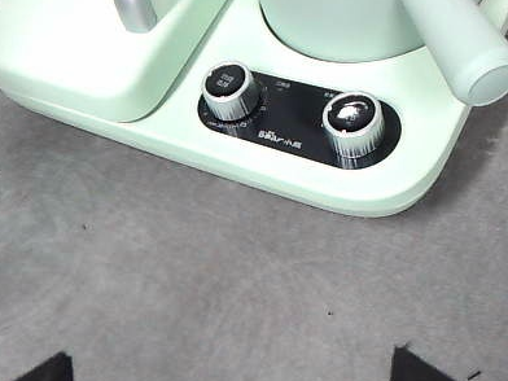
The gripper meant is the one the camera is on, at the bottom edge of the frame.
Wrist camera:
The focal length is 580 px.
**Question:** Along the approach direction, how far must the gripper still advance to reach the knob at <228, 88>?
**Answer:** 262 millimeters

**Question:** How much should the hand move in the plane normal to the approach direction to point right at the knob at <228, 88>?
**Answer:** 1 millimeter left, 23 millimeters up

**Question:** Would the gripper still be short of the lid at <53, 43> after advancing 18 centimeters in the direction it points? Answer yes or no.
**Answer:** Yes

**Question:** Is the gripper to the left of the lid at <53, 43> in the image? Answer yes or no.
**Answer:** No

